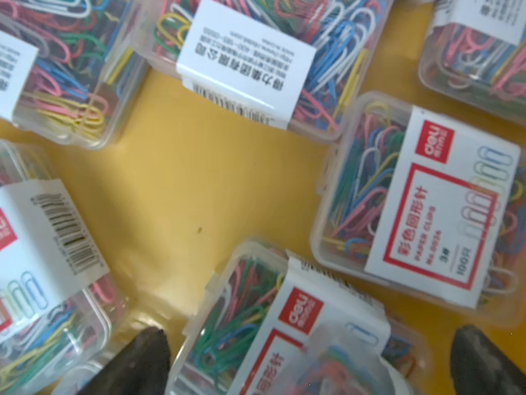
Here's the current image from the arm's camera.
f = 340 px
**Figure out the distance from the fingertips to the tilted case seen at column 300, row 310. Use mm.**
9 millimeters.

